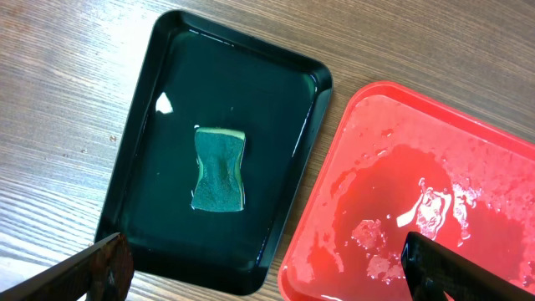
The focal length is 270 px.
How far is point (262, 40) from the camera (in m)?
0.27
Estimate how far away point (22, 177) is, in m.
0.30
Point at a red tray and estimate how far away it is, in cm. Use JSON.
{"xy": [428, 174], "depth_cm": 34.5}
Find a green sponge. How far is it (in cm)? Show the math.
Position in the image: (220, 142)
Endpoints: (217, 212), (221, 129)
Apparent size = √((221 - 217)² + (212 - 129)²) = 83 px
Real size ≈ 8.9 cm
Depth = focal length × real size / apparent size = 270 × 8.9 / 83 = 29.0 cm
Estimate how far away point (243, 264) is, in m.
0.33
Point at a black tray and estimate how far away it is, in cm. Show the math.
Position in the image: (232, 83)
Endpoints: (166, 276), (251, 37)
Apparent size = √((251 - 166)² + (276 - 37)²) = 254 px
Real size ≈ 27.4 cm
Depth = focal length × real size / apparent size = 270 × 27.4 / 254 = 29.1 cm
